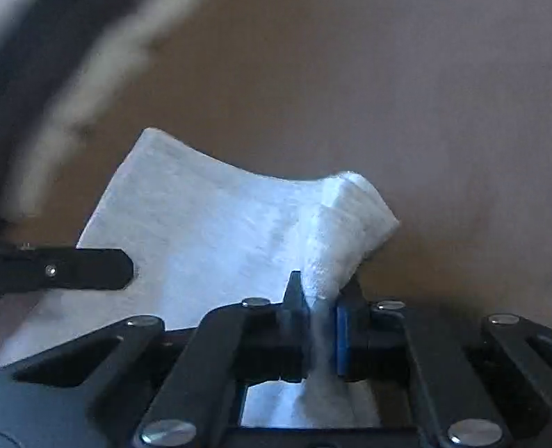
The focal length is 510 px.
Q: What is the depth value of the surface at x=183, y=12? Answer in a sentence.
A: Relative to the camera, the surface at x=183, y=12 sits at a depth of 359 millimeters.
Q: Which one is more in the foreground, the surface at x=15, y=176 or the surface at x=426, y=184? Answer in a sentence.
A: Looking at the surface at x=15, y=176 and the surface at x=426, y=184, what sits nearer the lens is the surface at x=426, y=184.
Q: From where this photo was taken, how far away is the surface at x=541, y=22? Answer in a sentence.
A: From the lens, the surface at x=541, y=22 is about 160 millimeters away.
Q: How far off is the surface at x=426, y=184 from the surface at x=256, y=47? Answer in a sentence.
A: As the crow flies, the surface at x=256, y=47 to the surface at x=426, y=184 is 148 millimeters.
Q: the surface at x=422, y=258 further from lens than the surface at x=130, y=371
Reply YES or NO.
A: YES
